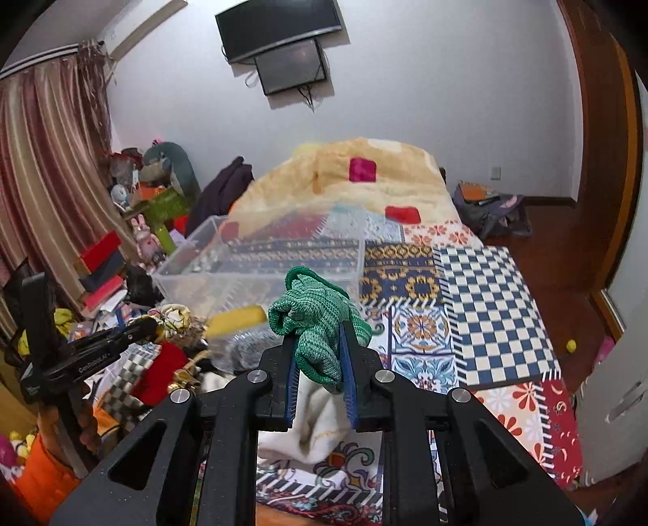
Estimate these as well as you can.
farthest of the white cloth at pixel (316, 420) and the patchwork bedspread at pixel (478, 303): patchwork bedspread
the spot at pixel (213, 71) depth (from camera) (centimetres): 120
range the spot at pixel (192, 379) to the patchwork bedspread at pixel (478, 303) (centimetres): 31
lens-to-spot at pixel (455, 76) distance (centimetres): 101
